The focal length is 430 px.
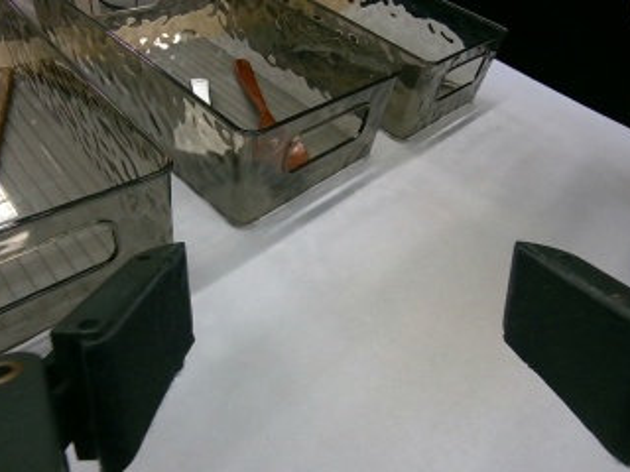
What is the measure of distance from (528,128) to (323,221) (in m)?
0.290

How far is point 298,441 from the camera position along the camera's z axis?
200mm

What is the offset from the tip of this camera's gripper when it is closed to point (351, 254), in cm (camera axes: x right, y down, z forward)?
(1.4, 0.6, 17.4)

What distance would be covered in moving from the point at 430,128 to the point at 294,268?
0.230 meters

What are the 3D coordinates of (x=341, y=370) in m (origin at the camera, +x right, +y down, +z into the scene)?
(0.014, 0.072, 0.228)

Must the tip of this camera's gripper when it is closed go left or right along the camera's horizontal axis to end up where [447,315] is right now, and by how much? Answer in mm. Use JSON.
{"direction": "right", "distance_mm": 73}

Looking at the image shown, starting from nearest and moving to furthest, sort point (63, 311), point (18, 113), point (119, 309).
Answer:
point (119, 309) → point (63, 311) → point (18, 113)

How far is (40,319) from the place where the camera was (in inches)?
7.83

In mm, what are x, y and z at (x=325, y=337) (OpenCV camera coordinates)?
(6, 57, 240)

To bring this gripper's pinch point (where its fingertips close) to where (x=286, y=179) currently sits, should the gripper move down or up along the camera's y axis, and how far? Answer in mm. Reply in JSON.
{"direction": "up", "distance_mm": 44}

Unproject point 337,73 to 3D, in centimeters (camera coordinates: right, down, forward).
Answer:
(1.9, -13.5, 35.3)

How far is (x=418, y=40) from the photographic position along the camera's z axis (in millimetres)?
481

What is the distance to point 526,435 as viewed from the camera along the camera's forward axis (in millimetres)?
224

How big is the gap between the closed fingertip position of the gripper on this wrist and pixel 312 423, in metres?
0.128

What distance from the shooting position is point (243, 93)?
388 mm

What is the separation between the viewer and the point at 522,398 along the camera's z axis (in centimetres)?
23.8

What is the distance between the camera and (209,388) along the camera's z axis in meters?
0.208

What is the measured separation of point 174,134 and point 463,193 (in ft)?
0.760

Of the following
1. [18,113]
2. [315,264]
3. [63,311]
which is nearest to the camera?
[63,311]

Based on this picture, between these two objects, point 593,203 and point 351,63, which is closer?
point 351,63

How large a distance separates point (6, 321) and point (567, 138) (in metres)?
0.510

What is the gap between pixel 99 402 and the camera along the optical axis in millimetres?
65

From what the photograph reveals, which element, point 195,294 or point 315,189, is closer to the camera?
point 195,294

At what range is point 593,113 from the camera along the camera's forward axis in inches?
20.38

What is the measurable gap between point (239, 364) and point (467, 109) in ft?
1.222

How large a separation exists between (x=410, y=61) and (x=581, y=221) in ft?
0.652
